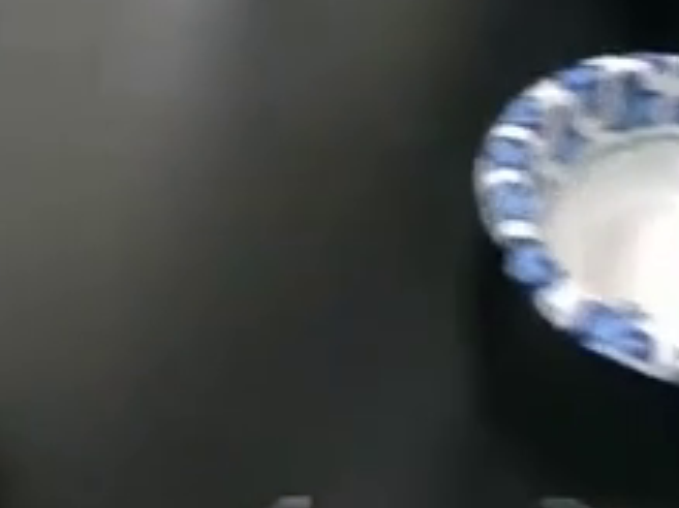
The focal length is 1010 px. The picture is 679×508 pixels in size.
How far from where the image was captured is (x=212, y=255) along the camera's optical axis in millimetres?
384

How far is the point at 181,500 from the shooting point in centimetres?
30.5

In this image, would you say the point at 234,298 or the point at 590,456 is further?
the point at 234,298

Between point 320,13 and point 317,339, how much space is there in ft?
0.697

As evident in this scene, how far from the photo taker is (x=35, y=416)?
32.5 centimetres

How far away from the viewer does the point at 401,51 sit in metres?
0.491

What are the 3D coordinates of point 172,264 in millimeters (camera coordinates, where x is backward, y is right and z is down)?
(-380, -63, 5)

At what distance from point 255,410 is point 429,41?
0.237m

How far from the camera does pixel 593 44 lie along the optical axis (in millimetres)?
504

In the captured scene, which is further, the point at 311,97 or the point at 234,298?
the point at 311,97

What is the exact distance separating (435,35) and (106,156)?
17.5 cm

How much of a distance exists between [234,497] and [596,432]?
12.3cm

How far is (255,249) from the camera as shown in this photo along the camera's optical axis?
0.388m

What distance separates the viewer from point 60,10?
1.643 feet

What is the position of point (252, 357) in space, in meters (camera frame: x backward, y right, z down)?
(-0.349, -0.030, 0.037)

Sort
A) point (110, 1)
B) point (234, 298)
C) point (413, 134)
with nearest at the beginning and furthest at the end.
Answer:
point (234, 298) < point (413, 134) < point (110, 1)

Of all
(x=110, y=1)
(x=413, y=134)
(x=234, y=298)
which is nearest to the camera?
(x=234, y=298)

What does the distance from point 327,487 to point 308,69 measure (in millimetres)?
228

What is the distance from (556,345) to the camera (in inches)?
14.20

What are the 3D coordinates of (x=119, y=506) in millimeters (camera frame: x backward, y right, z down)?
(-303, -68, 78)

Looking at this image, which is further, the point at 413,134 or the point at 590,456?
the point at 413,134

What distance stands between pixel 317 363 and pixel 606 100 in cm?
16.4

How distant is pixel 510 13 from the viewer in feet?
1.708
